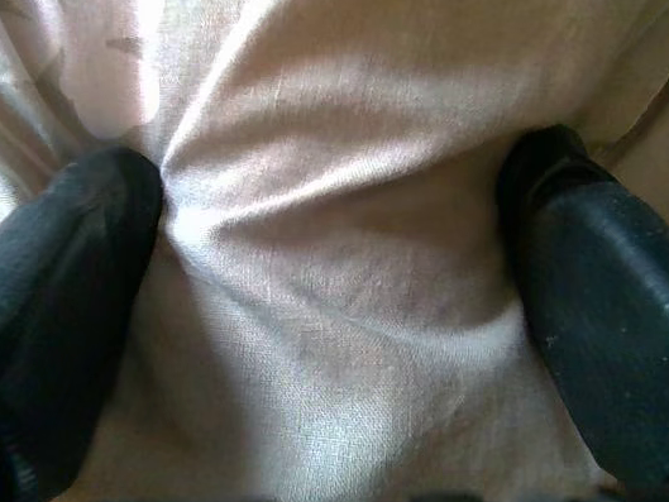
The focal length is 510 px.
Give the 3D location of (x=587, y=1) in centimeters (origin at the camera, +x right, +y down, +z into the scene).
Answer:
(3.6, -3.6, 7.2)

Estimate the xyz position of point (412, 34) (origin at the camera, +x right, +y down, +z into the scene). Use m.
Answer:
(0.010, -0.027, 0.063)

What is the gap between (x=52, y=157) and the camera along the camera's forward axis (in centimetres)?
8.1

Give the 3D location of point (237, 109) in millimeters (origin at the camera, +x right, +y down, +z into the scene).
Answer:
(-13, -19, 68)

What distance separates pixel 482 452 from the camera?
7.7 centimetres

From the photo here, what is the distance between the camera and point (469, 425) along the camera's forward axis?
0.253ft

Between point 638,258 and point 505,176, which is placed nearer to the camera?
point 638,258

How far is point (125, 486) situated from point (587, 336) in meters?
0.07

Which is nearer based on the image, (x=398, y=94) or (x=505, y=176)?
(x=398, y=94)

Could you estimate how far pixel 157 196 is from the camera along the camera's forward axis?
8.1 centimetres

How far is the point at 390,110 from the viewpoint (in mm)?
66

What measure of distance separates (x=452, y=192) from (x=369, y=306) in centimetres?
2.4

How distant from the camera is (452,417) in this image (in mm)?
76

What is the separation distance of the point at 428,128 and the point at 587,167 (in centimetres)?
2.9

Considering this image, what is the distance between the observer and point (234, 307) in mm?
77

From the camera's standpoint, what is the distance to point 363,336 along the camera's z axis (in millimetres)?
74

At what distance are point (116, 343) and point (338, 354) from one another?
0.109 feet

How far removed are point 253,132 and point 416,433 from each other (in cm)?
4.9

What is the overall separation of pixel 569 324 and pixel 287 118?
0.176 feet

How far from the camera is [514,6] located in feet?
0.22
